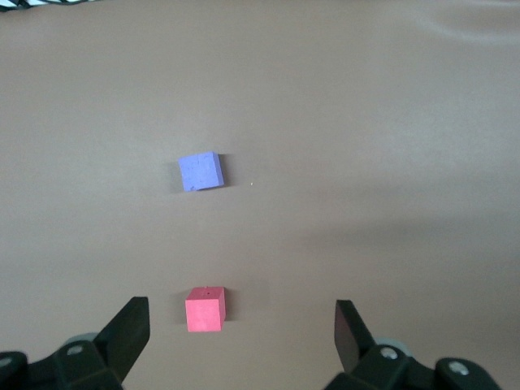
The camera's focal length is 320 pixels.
<question>Is the block @ (205, 301) sitting left or right of the fingertips?</question>
<answer>left</answer>
<question>Robot, how far forward along the gripper's axis is the block @ (205, 301) from your fingertips? Use m.</question>
<answer>0.374</answer>
